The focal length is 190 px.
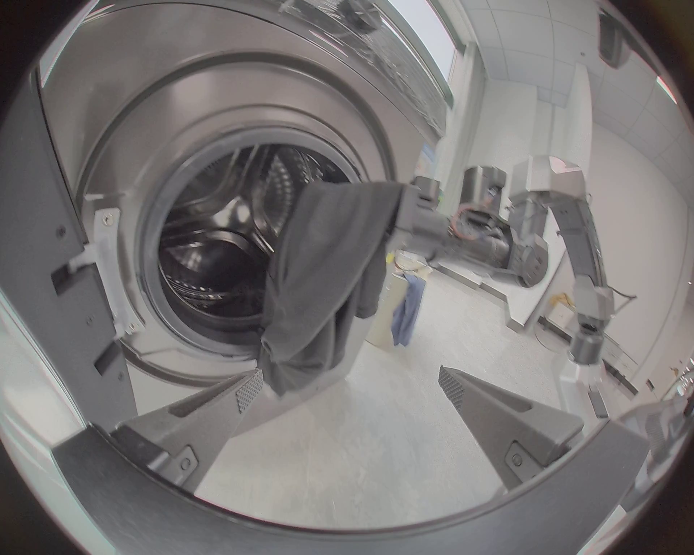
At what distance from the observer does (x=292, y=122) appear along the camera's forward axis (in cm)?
15.0

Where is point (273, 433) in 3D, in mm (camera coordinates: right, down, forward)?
(-188, 406, 377)

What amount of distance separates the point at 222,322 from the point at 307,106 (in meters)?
0.32

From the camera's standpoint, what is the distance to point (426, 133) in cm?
27.5

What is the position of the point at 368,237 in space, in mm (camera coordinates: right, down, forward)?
(20, -36, 166)

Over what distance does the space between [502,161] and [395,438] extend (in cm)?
271.0

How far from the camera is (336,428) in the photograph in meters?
0.44

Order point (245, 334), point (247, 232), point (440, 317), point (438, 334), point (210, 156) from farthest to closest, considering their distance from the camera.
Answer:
1. point (440, 317)
2. point (438, 334)
3. point (247, 232)
4. point (245, 334)
5. point (210, 156)

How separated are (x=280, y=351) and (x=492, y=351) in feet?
4.34

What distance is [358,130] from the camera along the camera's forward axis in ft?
0.66

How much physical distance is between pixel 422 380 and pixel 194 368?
76.2cm

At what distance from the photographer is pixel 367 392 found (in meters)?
0.58

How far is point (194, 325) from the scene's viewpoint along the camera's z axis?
20.6 cm

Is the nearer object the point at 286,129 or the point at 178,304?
the point at 286,129

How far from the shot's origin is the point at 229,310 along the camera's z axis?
34.0cm

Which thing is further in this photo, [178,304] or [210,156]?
[178,304]

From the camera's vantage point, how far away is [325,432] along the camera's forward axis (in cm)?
42.1

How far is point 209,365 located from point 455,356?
3.409 feet

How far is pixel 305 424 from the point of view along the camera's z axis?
0.43 metres

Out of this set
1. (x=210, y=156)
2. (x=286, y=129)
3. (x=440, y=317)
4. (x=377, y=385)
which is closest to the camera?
(x=210, y=156)

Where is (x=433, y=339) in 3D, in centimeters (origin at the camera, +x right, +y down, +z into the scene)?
(47.8, 35.0, 95.5)

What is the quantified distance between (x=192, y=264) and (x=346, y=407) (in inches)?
23.18

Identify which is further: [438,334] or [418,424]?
[438,334]
